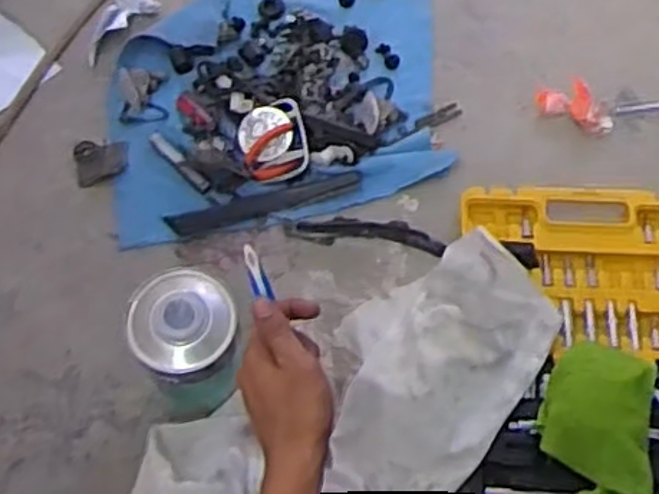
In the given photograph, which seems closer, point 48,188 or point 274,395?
point 274,395

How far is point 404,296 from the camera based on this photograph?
3.220ft

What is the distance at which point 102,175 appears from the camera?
1068 mm

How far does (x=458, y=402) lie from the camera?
0.881 meters

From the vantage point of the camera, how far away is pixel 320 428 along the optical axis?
0.637m

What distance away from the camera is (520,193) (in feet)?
3.332

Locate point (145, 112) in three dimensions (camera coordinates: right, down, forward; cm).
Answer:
(-22.4, -16.4, 108.8)

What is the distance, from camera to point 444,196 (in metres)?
1.038

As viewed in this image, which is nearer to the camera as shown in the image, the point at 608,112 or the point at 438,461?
the point at 438,461

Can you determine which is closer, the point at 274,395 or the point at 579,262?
the point at 274,395

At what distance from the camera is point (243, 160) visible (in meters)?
1.038

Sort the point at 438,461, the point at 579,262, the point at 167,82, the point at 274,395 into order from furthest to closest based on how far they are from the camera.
the point at 167,82 → the point at 579,262 → the point at 438,461 → the point at 274,395

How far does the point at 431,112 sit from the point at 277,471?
1.902 ft

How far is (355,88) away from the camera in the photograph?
1.095 metres

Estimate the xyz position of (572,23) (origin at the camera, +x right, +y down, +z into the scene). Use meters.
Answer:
(0.306, -0.282, 1.148)

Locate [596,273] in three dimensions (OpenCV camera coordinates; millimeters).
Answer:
(288, 29, 983)

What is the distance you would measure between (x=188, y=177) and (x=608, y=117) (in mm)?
498

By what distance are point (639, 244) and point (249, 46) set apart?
20.40 inches

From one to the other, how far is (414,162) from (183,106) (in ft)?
0.937

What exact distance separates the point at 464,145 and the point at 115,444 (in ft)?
1.693

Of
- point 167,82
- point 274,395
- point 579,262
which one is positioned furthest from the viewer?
point 167,82

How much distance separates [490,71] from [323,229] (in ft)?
0.985

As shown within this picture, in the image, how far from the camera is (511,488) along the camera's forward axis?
866mm
